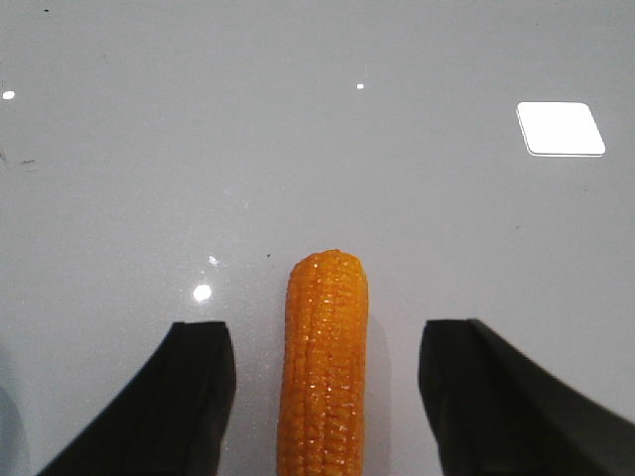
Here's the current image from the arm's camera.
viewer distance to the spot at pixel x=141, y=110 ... 15.7 inches
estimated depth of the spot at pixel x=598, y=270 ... 12.1 inches
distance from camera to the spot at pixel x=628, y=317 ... 11.3 inches
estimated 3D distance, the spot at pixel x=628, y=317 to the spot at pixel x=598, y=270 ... 1.3 inches
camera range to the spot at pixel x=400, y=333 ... 11.1 inches
